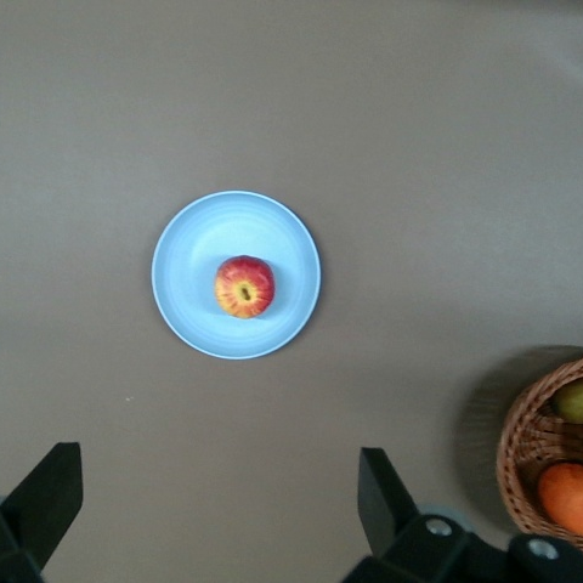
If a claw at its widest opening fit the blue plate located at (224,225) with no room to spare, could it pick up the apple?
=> Yes
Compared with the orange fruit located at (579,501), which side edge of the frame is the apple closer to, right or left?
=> Left
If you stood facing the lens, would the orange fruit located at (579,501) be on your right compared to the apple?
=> No
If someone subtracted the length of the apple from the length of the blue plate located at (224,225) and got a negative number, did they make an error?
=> Yes
